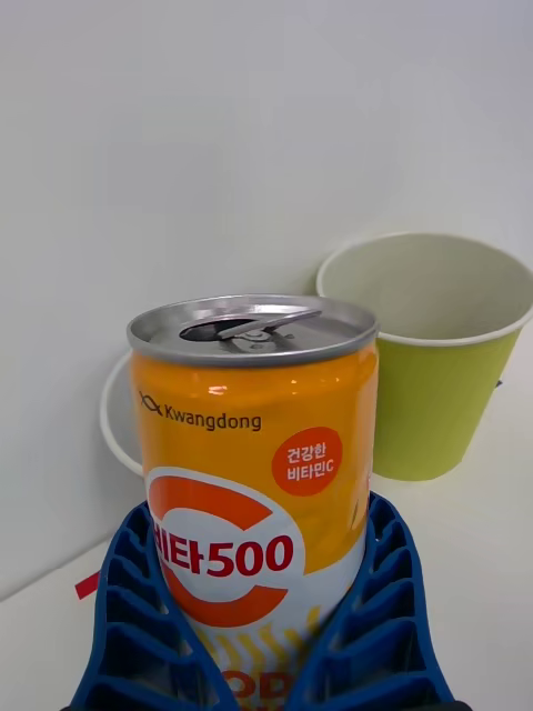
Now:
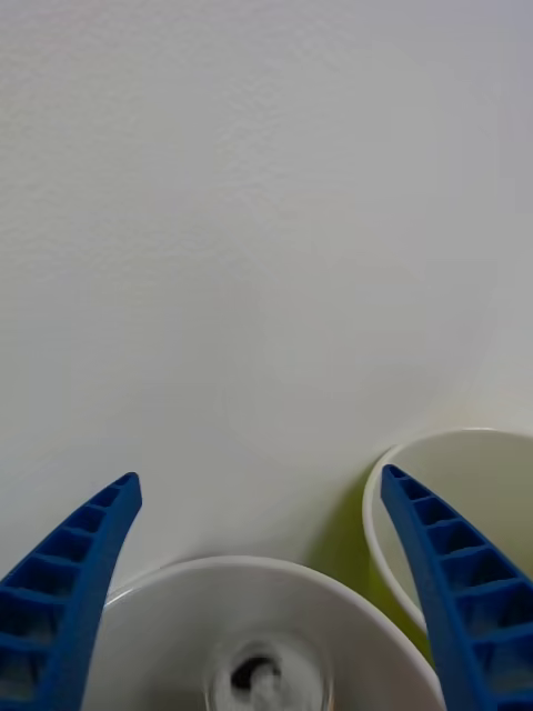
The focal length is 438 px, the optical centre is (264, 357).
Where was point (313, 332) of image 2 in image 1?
[272, 155]
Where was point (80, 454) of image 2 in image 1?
[141, 229]
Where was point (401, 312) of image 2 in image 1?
[335, 142]
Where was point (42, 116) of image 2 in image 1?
[102, 21]
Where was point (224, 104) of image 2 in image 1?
[197, 2]
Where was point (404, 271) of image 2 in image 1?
[333, 110]
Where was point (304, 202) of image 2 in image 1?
[255, 63]
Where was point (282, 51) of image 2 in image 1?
out of view
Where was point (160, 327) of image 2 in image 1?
[176, 149]
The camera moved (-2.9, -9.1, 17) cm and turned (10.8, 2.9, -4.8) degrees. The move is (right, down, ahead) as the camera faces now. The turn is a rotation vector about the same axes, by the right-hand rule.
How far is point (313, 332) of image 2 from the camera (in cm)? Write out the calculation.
Same point in image 1: (272, 155)
Lens distortion: small
Corrected for the turn = (272, 155) rotated by (-10.8, -2.9, 4.8) degrees = (262, 248)
Disparity in y = 248 - 332 = -84 px
Pixels from centre = 248 - 357 = -109 px
Depth = (focal length * move down - pixels from centre * move ahead) / disparity = (438 * (-9.1) - (-109) * 17) / (-84) = (-3985.8 - (-1853)) / (-84) = -2132.8 / (-84) = 25.4 cm
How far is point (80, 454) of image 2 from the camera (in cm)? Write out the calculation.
Same point in image 1: (141, 229)
Lens distortion: small
Corrected for the turn = (141, 229) rotated by (-10.8, -2.9, 4.8) degrees = (129, 303)
Disparity in y = 303 - 454 = -151 px
Pixels from centre = 303 - 357 = -54 px
Depth = (focal length * move down - pixels from centre * move ahead) / disparity = (438 * (-9.1) - (-54) * 17) / (-151) = (-3985.8 - (-918)) / (-151) = -3067.8 / (-151) = 20.3 cm
